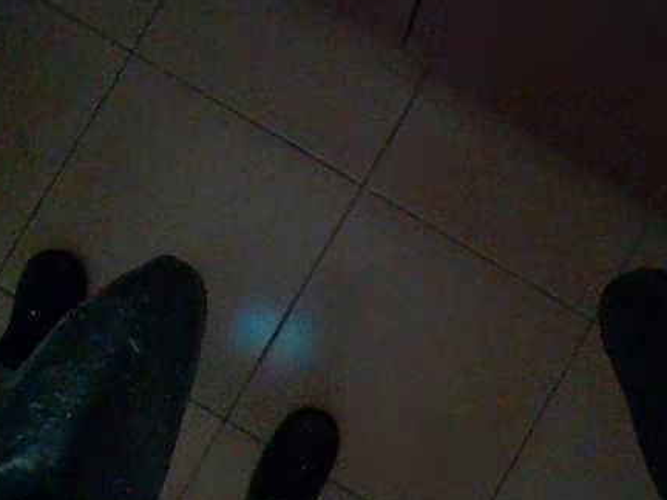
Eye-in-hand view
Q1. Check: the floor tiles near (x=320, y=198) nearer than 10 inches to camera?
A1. no

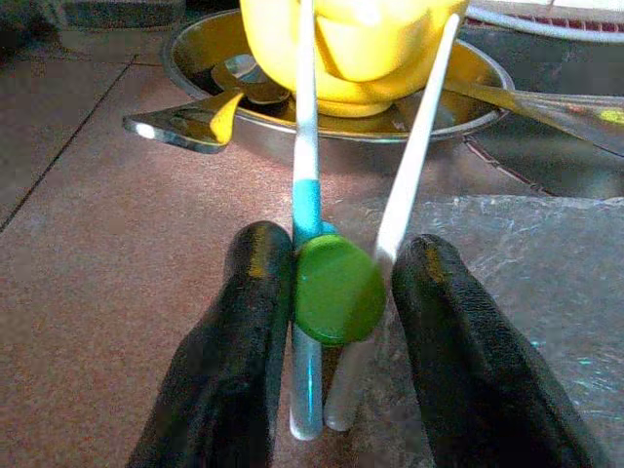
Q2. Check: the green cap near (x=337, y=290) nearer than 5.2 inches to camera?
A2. yes

